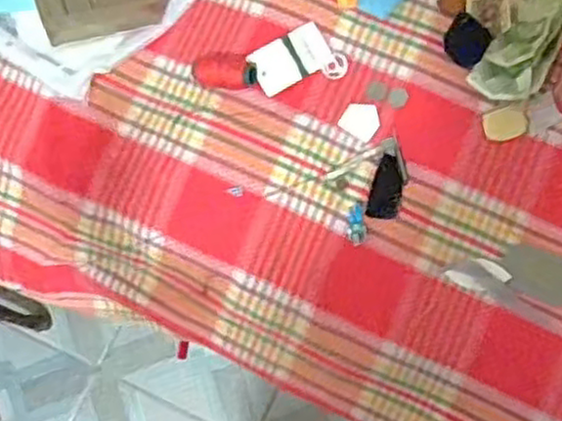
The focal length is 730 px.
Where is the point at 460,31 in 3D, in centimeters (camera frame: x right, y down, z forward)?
(16.1, -16.0, 64.2)

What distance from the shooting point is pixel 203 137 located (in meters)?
0.667

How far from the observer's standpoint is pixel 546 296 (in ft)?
1.982

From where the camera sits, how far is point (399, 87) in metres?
0.655

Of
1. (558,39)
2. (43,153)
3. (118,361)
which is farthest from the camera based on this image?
(118,361)

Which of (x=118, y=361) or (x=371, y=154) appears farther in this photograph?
(x=118, y=361)

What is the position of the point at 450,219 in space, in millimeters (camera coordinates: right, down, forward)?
(148, 8, 626)

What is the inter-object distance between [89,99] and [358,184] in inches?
10.18

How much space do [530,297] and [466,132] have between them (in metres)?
0.157

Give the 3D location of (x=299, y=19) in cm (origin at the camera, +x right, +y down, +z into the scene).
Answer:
(1.8, -17.6, 67.7)

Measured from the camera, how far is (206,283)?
0.665m

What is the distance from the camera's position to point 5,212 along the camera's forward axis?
710 millimetres

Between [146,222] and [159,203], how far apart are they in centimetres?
2.0

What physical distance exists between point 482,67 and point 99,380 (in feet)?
3.018

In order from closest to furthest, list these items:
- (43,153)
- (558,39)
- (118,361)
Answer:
(558,39)
(43,153)
(118,361)

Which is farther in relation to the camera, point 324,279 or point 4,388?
point 4,388

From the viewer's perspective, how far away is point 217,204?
65.4 cm

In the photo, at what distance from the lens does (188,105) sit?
0.680 m

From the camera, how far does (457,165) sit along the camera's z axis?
2.100ft

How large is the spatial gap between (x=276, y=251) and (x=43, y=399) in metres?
0.825

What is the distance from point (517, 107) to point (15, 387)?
1.036 meters

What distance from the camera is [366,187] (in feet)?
2.102
